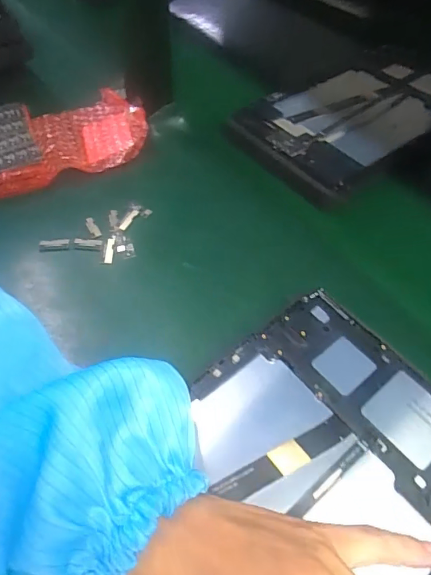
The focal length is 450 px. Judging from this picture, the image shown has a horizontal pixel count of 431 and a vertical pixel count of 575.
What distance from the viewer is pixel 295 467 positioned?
0.264 meters

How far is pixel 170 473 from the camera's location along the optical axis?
0.215 meters

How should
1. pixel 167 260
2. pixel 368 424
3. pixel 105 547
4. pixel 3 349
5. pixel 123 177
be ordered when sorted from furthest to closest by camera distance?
pixel 123 177 → pixel 167 260 → pixel 368 424 → pixel 3 349 → pixel 105 547

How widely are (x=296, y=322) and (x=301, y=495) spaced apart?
4.09 inches

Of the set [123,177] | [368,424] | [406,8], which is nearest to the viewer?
[368,424]

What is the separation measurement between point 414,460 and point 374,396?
1.48 inches

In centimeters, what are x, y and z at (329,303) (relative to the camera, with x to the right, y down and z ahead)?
(7.8, 0.9, 32.4)

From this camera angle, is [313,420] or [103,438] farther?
[313,420]

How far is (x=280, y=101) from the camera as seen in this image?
488 millimetres

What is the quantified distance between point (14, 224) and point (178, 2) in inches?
24.80

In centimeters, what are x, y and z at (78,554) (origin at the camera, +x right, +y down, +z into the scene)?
(-5.5, 10.6, 19.2)

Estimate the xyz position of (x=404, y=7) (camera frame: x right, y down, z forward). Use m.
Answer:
(0.333, -0.494, 0.772)

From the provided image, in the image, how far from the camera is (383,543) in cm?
22.0

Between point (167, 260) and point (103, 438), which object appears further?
point (167, 260)

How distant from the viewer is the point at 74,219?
396mm

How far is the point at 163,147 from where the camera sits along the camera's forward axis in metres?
0.464

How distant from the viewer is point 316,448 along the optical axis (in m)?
0.270

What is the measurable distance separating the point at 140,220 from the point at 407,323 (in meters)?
0.233

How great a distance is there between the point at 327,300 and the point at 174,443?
154 mm

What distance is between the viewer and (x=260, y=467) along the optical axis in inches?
10.40

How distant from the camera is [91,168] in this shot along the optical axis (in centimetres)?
43.7

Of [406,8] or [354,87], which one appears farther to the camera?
[406,8]

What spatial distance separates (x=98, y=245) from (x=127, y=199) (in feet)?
0.198
